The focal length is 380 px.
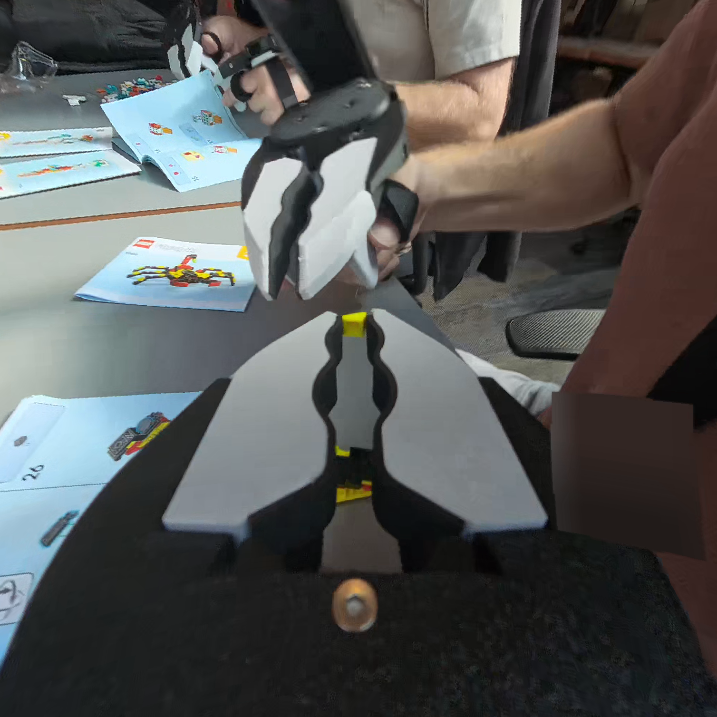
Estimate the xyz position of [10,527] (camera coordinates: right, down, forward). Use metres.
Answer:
(-0.146, 0.070, 0.164)

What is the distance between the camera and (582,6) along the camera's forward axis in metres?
3.76

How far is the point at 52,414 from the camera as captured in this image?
219 mm

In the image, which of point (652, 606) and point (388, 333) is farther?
point (388, 333)

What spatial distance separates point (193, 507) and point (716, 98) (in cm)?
26.6

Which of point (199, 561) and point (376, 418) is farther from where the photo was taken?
point (376, 418)

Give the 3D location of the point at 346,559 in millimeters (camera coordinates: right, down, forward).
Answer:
(-5, 91, 179)

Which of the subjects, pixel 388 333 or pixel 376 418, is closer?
pixel 388 333

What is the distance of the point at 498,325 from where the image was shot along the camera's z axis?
4.838 ft

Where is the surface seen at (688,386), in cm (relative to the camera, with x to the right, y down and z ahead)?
(15.1, 1.2, 17.6)

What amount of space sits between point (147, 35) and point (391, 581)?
1.39m

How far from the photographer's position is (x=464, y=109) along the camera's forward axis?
516 millimetres

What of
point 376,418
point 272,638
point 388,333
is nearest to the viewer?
point 272,638

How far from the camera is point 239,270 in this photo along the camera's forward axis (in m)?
0.34

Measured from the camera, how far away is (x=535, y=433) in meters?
0.08

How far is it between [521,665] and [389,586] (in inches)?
0.67

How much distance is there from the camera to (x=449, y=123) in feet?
1.71

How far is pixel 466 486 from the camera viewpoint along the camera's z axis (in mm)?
70

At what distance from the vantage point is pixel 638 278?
8.38 inches

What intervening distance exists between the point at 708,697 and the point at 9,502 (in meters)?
0.23

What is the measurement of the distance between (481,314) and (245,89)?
4.020ft

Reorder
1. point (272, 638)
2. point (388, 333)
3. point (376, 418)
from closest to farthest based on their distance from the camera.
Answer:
point (272, 638) → point (388, 333) → point (376, 418)

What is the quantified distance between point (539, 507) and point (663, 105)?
0.34 metres
